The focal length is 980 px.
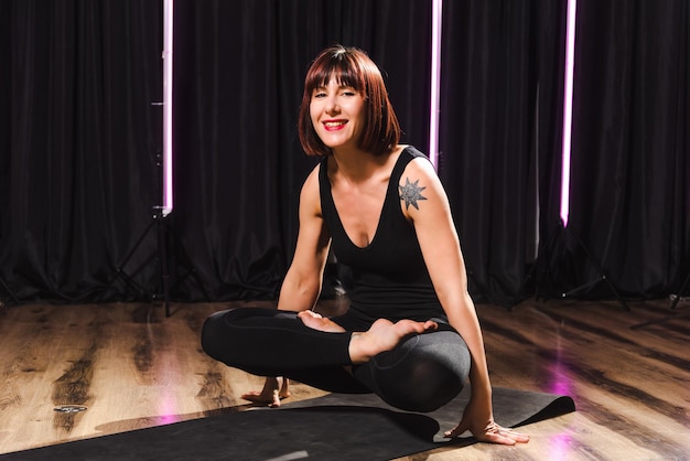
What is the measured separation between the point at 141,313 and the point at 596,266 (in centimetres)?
222

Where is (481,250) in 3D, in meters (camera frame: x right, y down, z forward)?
(0.70, 0.10, 5.03)

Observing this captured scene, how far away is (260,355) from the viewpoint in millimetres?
2375

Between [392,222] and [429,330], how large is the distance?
1.00 ft

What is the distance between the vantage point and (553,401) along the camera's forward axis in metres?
2.70

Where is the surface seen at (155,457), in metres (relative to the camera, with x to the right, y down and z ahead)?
(-0.42, 0.50, 2.17)

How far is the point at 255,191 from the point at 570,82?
5.53 feet

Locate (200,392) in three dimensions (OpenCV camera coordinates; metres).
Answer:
(-0.43, 0.48, 2.93)

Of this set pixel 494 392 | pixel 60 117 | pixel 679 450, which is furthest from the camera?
pixel 60 117

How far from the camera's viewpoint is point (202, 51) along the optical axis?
479 centimetres

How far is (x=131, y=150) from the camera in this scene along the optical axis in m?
4.74

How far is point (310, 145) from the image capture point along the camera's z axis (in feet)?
8.12

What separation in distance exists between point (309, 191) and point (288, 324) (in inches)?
16.9

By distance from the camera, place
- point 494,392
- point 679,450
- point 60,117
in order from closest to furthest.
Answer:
point 679,450, point 494,392, point 60,117

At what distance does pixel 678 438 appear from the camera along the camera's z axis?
246cm

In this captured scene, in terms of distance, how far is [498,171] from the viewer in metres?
5.06

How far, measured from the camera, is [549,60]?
5047mm

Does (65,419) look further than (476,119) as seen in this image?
No

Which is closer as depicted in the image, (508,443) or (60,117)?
(508,443)

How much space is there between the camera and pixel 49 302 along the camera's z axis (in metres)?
4.69

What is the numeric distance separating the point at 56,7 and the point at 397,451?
3.14 m

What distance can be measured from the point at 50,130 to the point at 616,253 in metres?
2.98

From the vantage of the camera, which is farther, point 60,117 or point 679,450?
point 60,117
